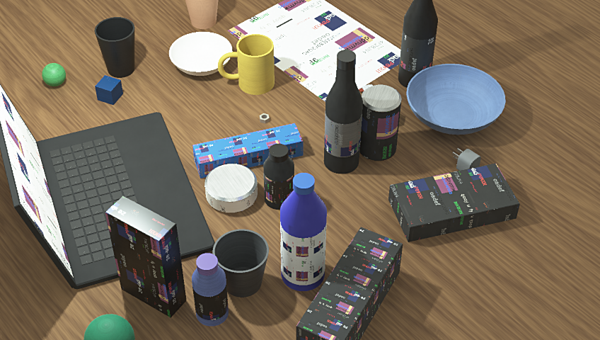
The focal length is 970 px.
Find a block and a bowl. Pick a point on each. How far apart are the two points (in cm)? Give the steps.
Block: at (109, 90), depth: about 173.4 cm
Bowl: at (455, 98), depth: about 176.6 cm
Gap across the image: about 62.3 cm
Depth gap = 176.6 - 173.4 = 3.2 cm
Distance = sqrt(gap across the image^2 + depth gap^2) = sqrt(62.3^2 + 3.2^2) = 62.4 cm
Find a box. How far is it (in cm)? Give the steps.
Pixel: (453, 202)
Edges: (394, 214), (510, 189)
Apparent size = sqrt((510 - 394)^2 + (214 - 189)^2) = 119 px
True size: about 19.2 cm
Depth = focal length * true size / apparent size = 970 * 19.2 / 119 = 156.5 cm
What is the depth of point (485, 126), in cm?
166.3
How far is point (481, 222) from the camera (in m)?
1.551
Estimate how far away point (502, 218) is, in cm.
155.9
